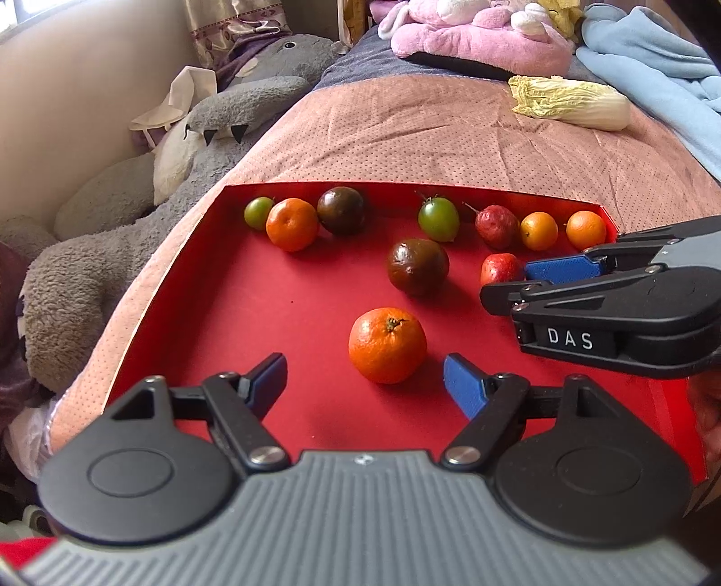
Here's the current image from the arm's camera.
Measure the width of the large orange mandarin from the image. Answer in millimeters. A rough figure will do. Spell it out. Forty-one millimetres.
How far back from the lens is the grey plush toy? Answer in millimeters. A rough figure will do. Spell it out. Six hundred eight millimetres.
